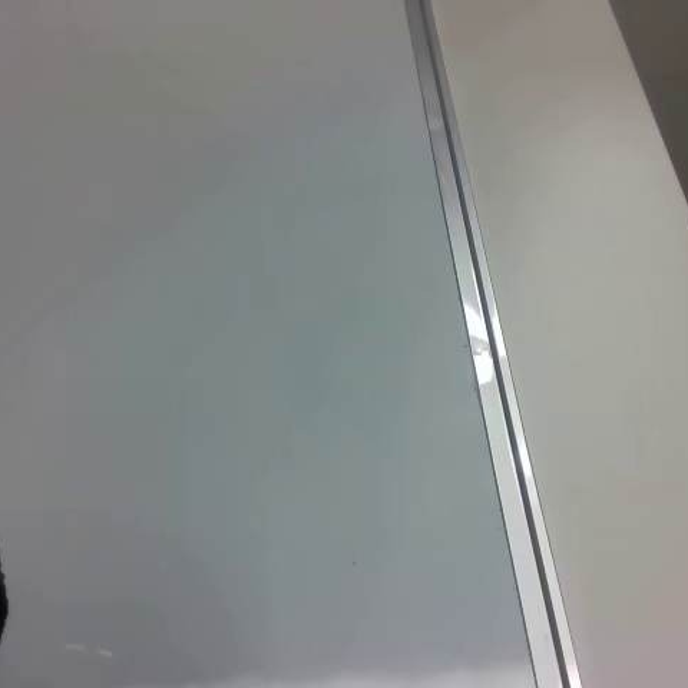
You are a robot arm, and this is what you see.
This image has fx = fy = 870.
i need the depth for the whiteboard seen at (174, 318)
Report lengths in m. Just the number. 0.482
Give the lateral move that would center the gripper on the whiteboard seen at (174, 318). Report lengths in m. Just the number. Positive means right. -0.086
